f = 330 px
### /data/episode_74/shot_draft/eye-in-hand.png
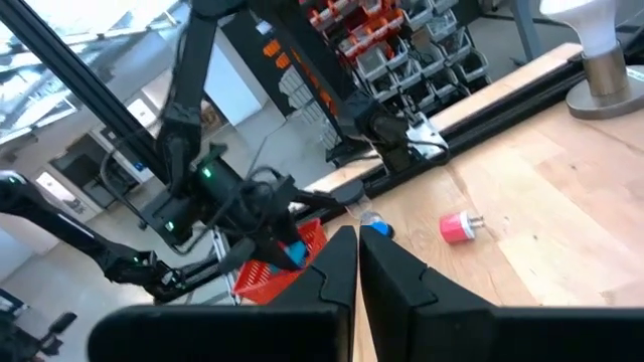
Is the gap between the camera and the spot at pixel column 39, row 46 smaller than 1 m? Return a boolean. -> True
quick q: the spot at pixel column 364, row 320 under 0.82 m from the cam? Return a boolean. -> True
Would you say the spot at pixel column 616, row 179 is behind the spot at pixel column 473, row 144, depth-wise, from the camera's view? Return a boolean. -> False
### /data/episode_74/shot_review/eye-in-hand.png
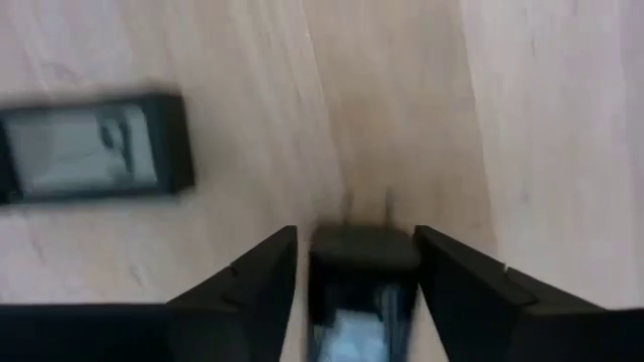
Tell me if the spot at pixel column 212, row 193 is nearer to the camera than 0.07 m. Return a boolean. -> False
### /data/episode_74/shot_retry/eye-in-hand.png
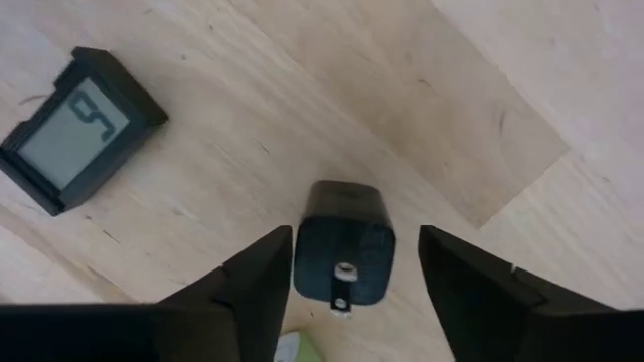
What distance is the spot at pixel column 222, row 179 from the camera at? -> 0.142 m
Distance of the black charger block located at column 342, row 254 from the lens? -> 0.104 m
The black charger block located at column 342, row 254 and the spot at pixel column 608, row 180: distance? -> 0.117 m
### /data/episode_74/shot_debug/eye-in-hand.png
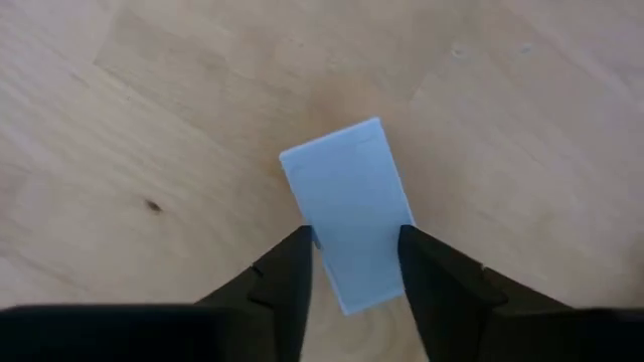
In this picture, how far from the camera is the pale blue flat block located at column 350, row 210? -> 0.101 m
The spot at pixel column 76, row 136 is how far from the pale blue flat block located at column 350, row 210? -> 0.096 m
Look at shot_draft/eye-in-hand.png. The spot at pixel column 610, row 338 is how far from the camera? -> 0.035 m
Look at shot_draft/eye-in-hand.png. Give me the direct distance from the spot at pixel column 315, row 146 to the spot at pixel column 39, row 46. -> 2.978 m
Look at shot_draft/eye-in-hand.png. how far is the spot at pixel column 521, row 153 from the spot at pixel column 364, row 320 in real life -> 0.328 m
